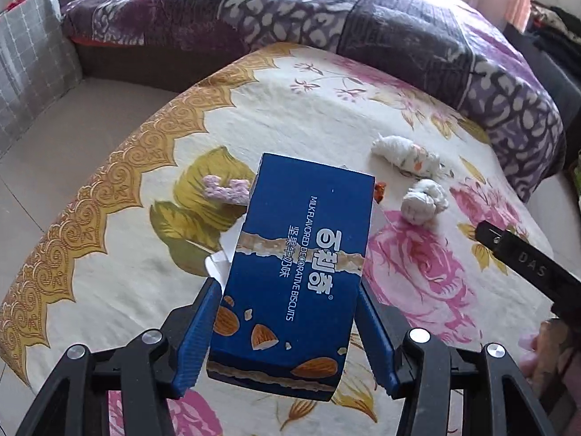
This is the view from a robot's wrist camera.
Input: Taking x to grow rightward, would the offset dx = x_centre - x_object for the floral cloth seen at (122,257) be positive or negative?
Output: Positive
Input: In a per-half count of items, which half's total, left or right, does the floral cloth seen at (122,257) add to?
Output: Left
